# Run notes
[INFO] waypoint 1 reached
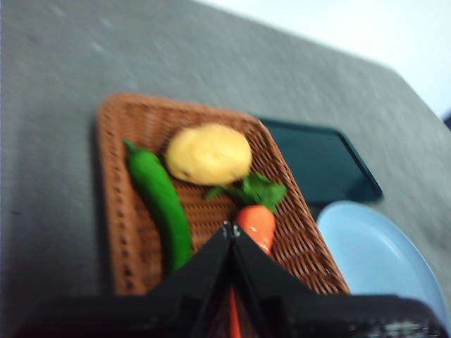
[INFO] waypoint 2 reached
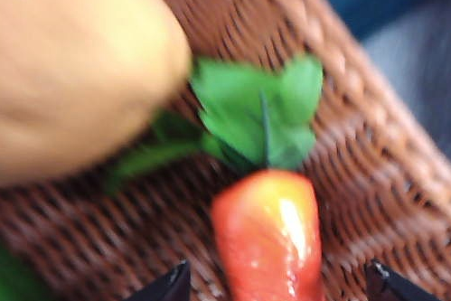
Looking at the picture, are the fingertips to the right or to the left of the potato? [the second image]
Right
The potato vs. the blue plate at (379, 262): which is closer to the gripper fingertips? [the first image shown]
The potato
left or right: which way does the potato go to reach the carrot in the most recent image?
Right
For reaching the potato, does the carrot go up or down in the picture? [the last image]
Up
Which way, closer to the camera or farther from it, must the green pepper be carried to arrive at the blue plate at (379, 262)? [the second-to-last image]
Farther
